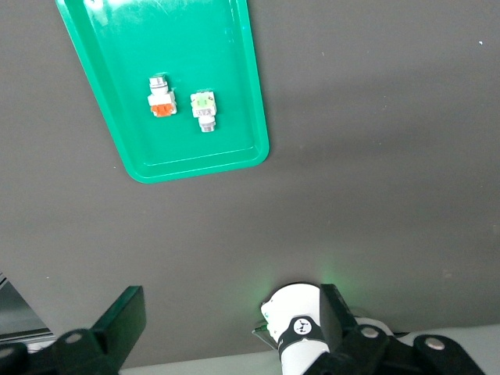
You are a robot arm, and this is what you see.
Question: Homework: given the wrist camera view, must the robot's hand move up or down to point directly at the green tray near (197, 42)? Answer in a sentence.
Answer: Nudge it up.

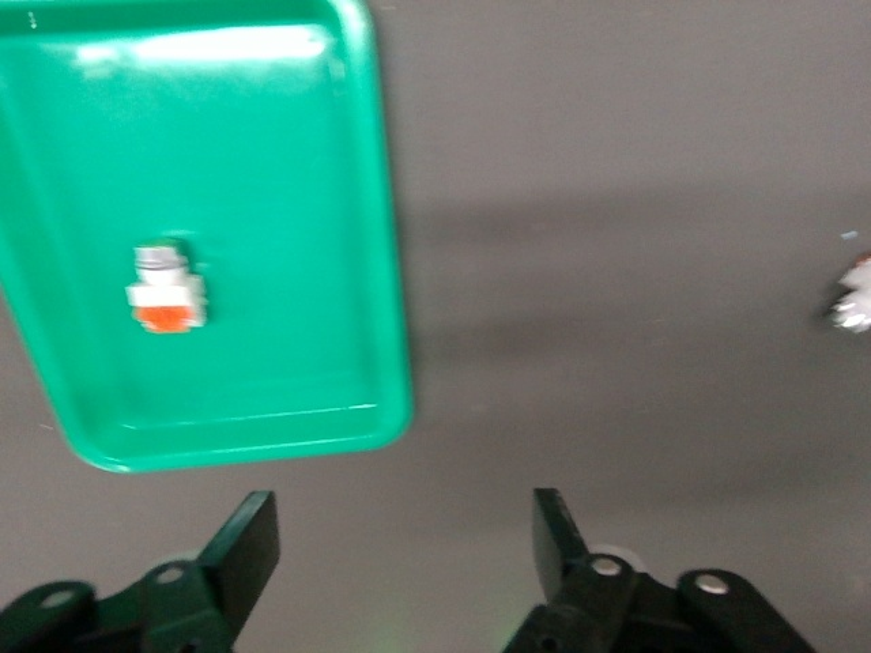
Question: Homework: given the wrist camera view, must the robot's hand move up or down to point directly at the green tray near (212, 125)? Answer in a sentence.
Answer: Nudge it up.

